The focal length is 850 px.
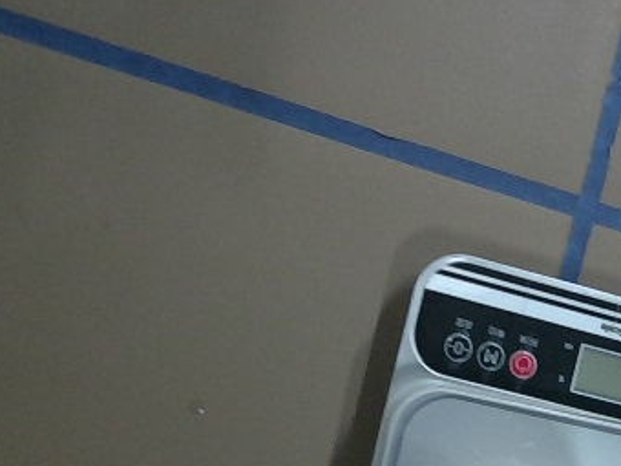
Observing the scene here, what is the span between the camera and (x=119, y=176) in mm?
382

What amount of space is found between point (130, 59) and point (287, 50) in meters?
0.067

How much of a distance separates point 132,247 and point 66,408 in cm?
7.4

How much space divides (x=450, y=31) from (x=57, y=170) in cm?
18.3

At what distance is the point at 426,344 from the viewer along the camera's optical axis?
0.353 meters

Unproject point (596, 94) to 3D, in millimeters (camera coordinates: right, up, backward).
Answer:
(134, 66, -394)

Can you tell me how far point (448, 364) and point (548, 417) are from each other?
0.049 meters

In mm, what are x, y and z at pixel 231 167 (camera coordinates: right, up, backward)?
(-34, 28, -384)

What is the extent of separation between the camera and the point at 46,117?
38.3 centimetres

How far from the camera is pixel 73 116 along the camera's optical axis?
1.257 ft

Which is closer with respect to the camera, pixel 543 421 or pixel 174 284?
pixel 543 421

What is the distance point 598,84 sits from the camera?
394 mm

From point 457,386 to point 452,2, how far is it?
6.89 inches

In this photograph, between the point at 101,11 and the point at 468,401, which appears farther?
the point at 101,11

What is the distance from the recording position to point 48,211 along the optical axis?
1.245 ft

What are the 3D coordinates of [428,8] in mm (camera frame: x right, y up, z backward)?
(54, 102, -393)

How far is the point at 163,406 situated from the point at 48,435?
0.049m

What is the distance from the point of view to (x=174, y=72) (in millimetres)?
385

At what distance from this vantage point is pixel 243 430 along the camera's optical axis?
0.374m

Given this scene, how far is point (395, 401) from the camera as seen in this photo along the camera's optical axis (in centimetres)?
35.1

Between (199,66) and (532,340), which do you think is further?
(199,66)
